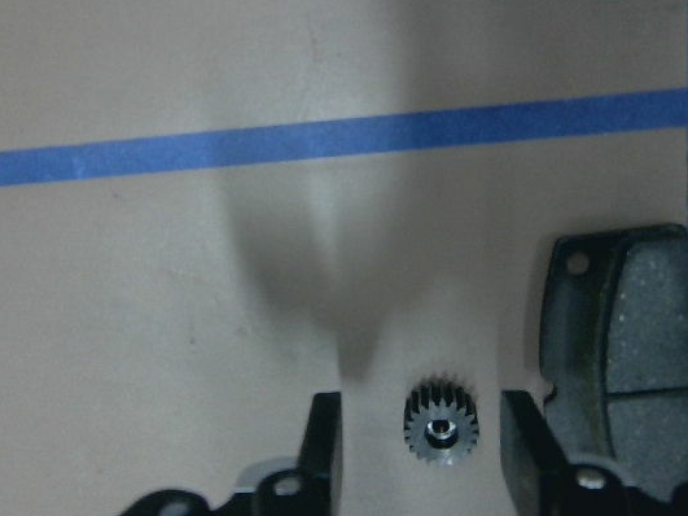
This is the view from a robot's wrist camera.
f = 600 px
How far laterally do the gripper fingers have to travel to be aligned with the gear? right 7 mm
